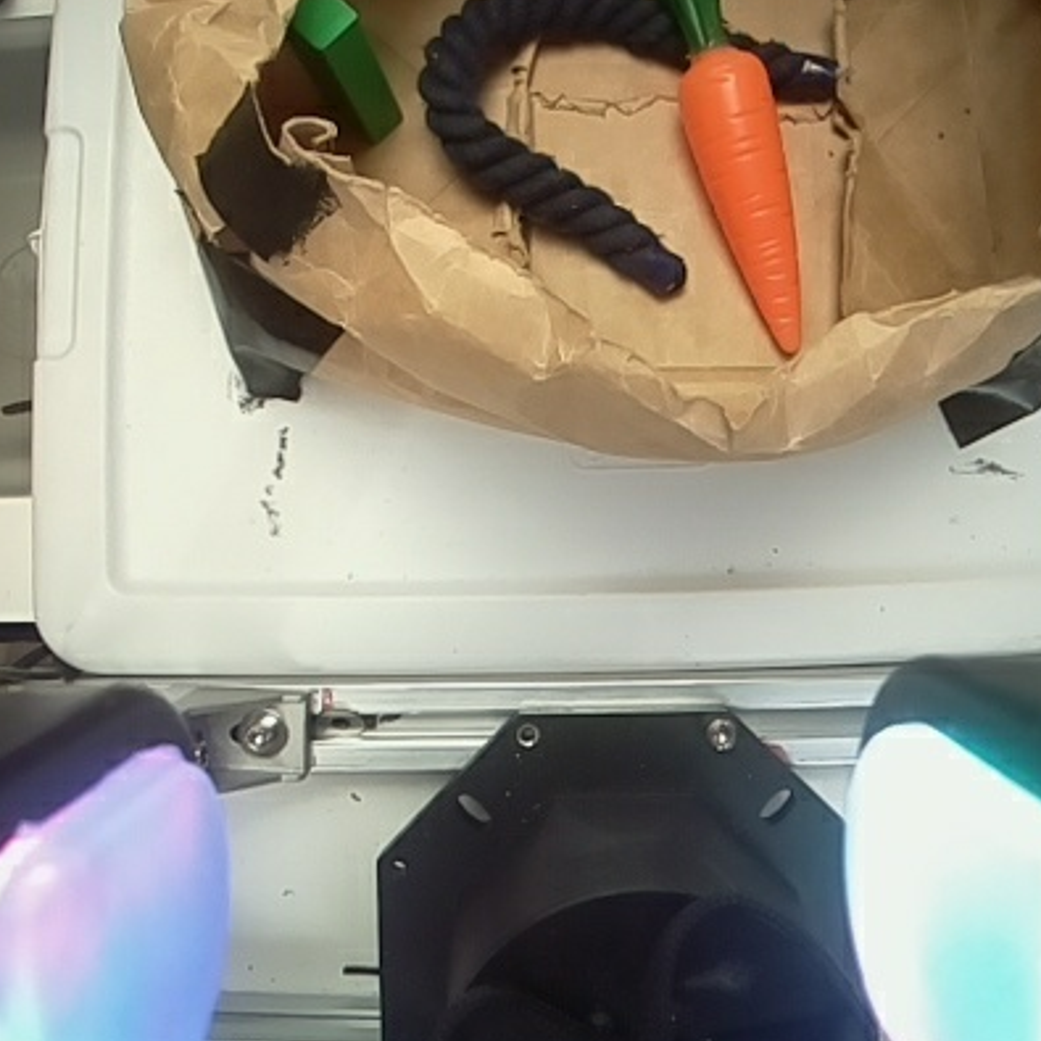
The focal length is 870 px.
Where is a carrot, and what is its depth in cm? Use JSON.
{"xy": [726, 104], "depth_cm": 25.6}
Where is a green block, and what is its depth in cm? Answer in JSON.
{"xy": [328, 38], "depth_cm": 23.1}
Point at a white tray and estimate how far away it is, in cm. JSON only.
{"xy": [341, 533], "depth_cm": 28.1}
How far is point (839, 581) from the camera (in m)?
0.27
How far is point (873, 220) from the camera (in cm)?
27.6
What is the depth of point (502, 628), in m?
0.28
